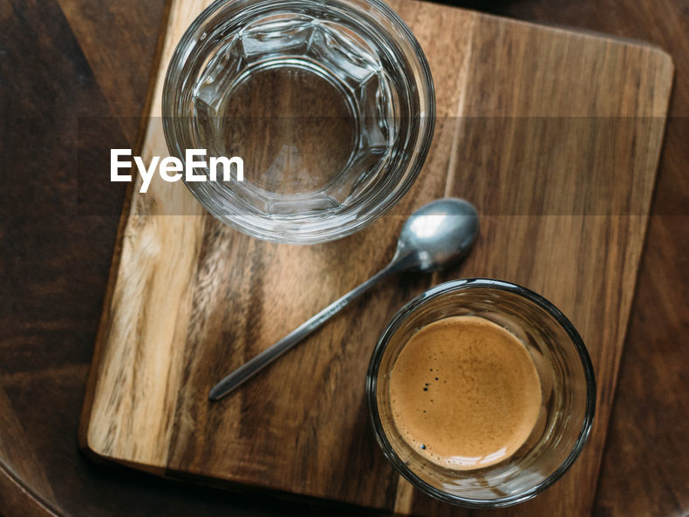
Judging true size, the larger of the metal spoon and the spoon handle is the metal spoon.
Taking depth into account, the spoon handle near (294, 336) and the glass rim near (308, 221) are 4.3 centimeters apart.
